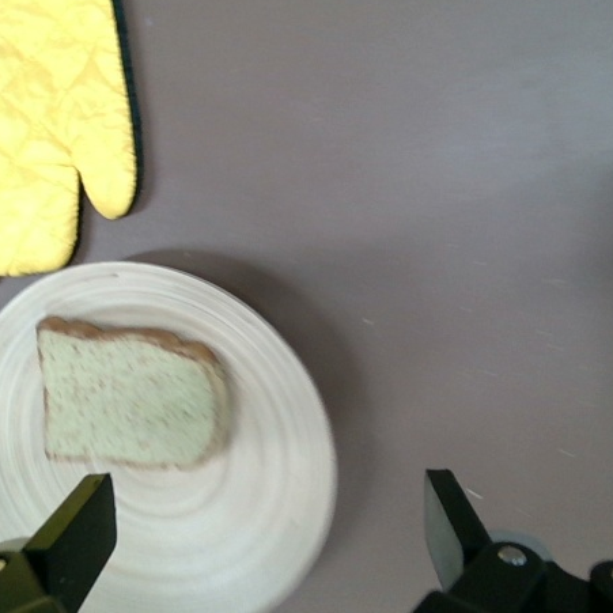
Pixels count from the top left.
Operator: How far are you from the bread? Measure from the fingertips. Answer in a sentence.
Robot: The bread is located 10.3 in from the end effector's fingertips.
